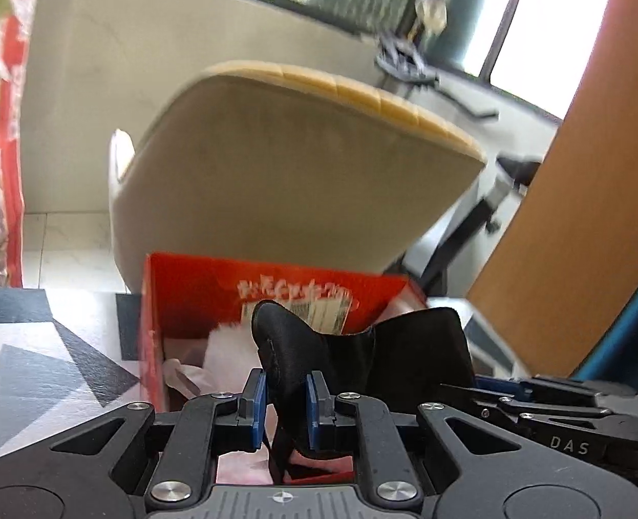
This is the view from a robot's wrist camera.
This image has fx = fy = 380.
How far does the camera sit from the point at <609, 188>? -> Somewhere near 55.6 cm.
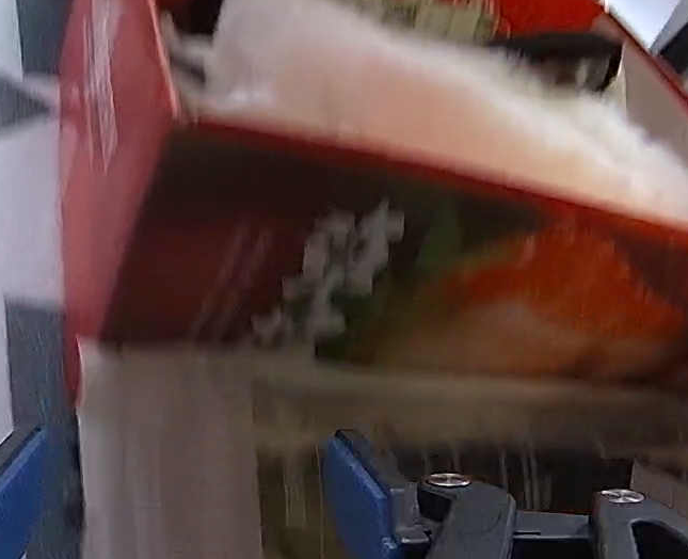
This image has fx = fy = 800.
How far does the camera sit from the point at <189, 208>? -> Somewhere near 19.9 cm.
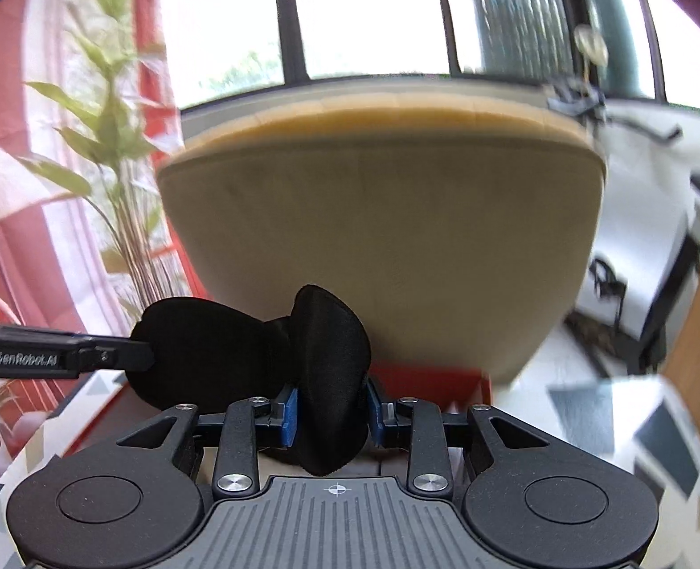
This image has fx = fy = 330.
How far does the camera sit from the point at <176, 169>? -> Somewhere near 23.3 cm.
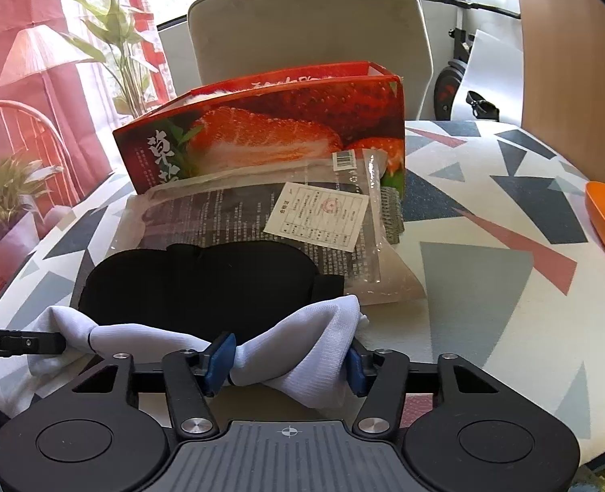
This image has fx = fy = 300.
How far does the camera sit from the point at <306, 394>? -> Somewhere near 11.7 cm.
